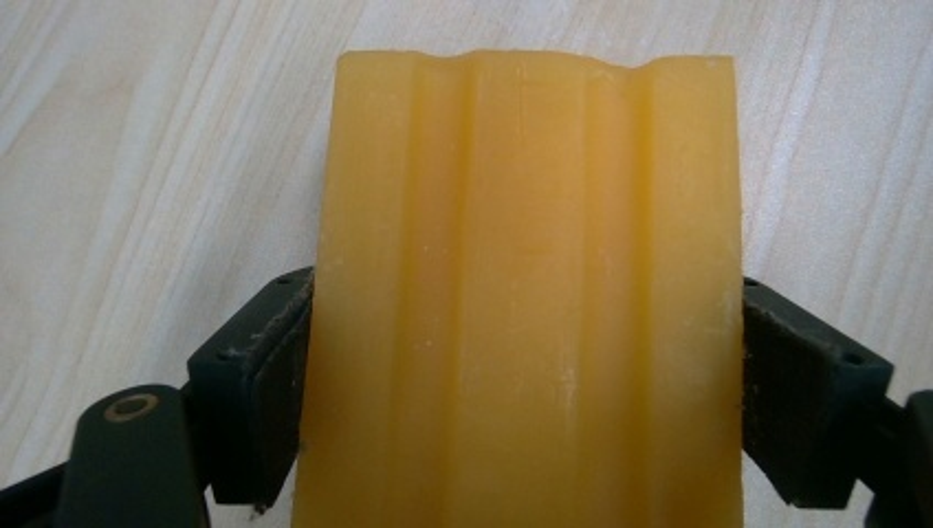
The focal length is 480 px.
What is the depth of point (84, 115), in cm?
12.3
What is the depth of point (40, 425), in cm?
11.4
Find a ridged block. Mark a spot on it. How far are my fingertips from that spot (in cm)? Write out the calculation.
Where the fingertips would meet: pixel (507, 296), depth ~ 11.4 cm
Ridged block: pixel (529, 298), depth ~ 7.0 cm
Forward = object depth - fingertip depth = 7.0 - 11.4 = -4.4 cm
Right of the fingertips ~ 0.0 cm
Down from the fingertips ~ -0.3 cm
Straight-line distance = sqrt(forward**2 + right**2 + down**2) = sqrt((-4.4)**2 + 0.0**2 + (-0.3)**2) = 4.4 cm
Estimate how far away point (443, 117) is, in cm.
7.5
